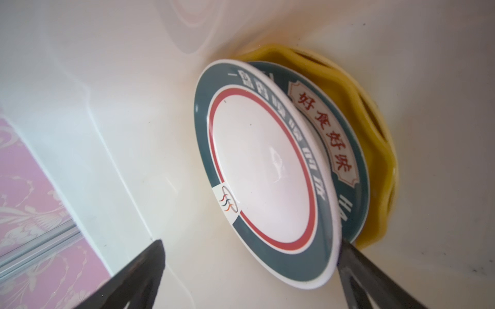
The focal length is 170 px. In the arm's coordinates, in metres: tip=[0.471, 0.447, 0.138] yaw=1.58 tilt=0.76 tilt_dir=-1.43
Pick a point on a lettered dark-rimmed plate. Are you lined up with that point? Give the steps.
Lettered dark-rimmed plate: pixel (265, 163)
Where the gripper would land, going straight down: (292, 199)
Gap right in the picture ≈ -0.031 m
Gap up in the picture ≈ 0.010 m
Picture right, in the arm's axes = (cos(yaw), sin(yaw)) = (cos(1.58), sin(1.58)) = (-0.009, 1.000)
Picture up, in the arm's axes = (-sin(yaw), cos(yaw)) = (-1.000, -0.009)
Move = gap right × picture right + gap up × picture up = -0.031 × (-0.009, 1.000) + 0.010 × (-1.000, -0.009) = (-0.010, -0.031) m
New position = tip + move = (0.471, 0.447) + (-0.010, -0.031) = (0.461, 0.416) m
Distance to move = √((-0.010)² + (-0.031)²) = 0.033 m
Lined up (within 0.02 m)? 0.033 ≥ 0.02, so no
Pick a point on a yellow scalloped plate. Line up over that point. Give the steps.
Yellow scalloped plate: pixel (358, 107)
Where the gripper would land, going straight down: (292, 199)
Gap right in the picture ≈ 0.018 m
Gap up in the picture ≈ 0.060 m
Picture right, in the arm's axes = (cos(yaw), sin(yaw)) = (cos(1.58), sin(1.58)) = (-0.009, 1.000)
Picture up, in the arm's axes = (-sin(yaw), cos(yaw)) = (-1.000, -0.009)
Move = gap right × picture right + gap up × picture up = 0.018 × (-0.009, 1.000) + 0.060 × (-1.000, -0.009) = (-0.060, 0.017) m
New position = tip + move = (0.471, 0.447) + (-0.060, 0.017) = (0.411, 0.464) m
Distance to move = √((-0.060)² + 0.017²) = 0.062 m
Lined up before the move (within 0.02 m)? 0.062 ≥ 0.02, so no
